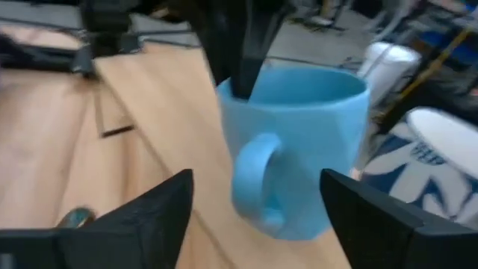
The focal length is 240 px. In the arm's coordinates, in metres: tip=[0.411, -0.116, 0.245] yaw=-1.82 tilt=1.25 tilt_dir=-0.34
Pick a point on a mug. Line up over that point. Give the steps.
Mug: pixel (294, 129)
Going straight down, the gripper lands at: (260, 177)
Error right in the picture: about 0.013 m
Error up in the picture: about 0.018 m
Picture right, in the arm's axes = (cos(yaw), sin(yaw)) = (cos(-1.82), sin(-1.82)) = (-0.247, -0.969)
Picture up, in the arm's axes = (-sin(yaw), cos(yaw)) = (0.969, -0.247)
Move = error right * picture right + error up * picture up = 0.013 * (-0.247, -0.969) + 0.018 * (0.969, -0.247) = (0.014, -0.017) m
New position = tip + move = (0.411, -0.116) + (0.014, -0.017) = (0.425, -0.133) m
Length of the move = sqrt(0.014^2 + (-0.017)^2) = 0.022 m
Lined up to begin with (within 0.02 m)? 0.022 >= 0.02, so no
